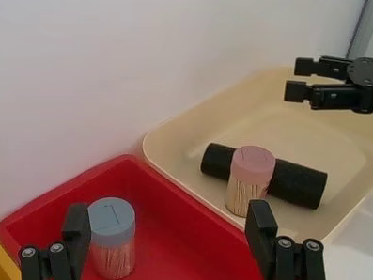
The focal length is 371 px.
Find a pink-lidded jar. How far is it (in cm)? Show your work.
Position in the image: (248, 178)
Opposite edges: (228, 176), (268, 186)
Span in pixels = √((268 − 228)² + (186 − 176)²) = 41 px
Real span ≈ 5.1 cm
Depth = focal length × real span / span in pixels = 371 × 5.1 / 41 = 46.1 cm
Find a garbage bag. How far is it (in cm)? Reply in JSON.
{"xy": [297, 183], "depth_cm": 48.9}
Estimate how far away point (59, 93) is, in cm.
36.0
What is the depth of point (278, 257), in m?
0.145
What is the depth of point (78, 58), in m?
0.356
